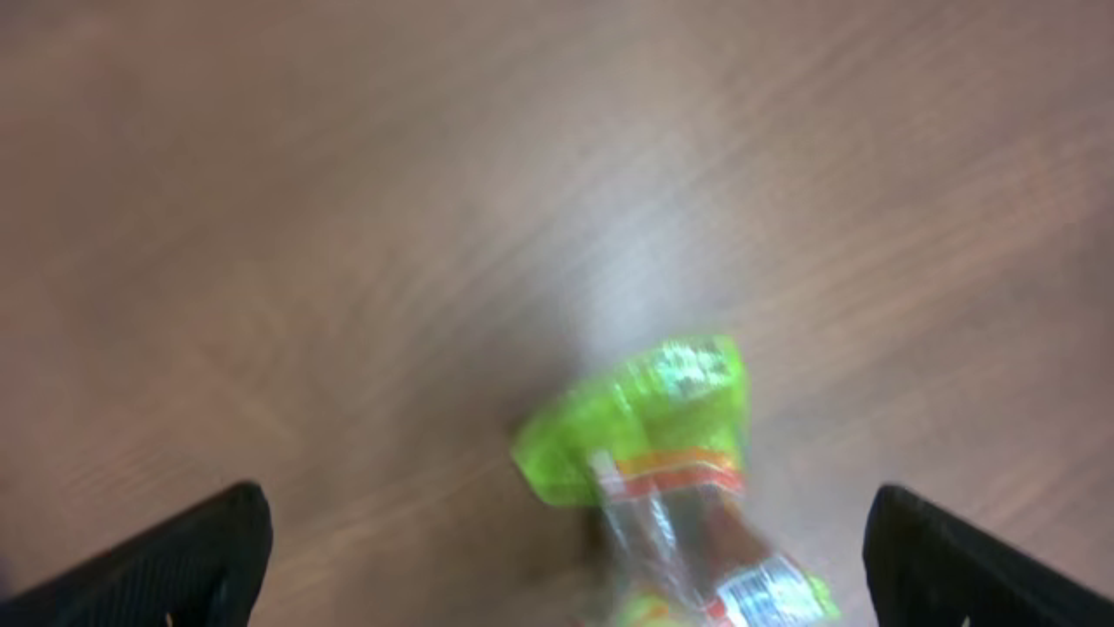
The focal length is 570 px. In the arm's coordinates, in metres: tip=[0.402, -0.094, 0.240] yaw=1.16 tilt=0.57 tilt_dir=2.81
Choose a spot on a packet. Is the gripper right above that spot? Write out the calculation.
Packet: pixel (632, 450)
Spot straight below the gripper: (576, 417)
Error right in the picture ≈ 0.032 m
Error up in the picture ≈ -0.018 m
Picture right, in the arm's axes = (cos(yaw), sin(yaw)) = (cos(1.16), sin(1.16)) = (0.399, 0.917)
Picture up, in the arm's axes = (-sin(yaw), cos(yaw)) = (-0.917, 0.399)
Move = error right * picture right + error up * picture up = 0.032 * (0.399, 0.917) + (-0.018) * (-0.917, 0.399) = (0.029, 0.022) m
Target = tip + move = (0.402, -0.094) + (0.029, 0.022) = (0.431, -0.072) m
Distance to move = sqrt(0.029^2 + 0.022^2) = 0.036 m
Lined up (within 0.02 m)? 0.036 >= 0.02, so no
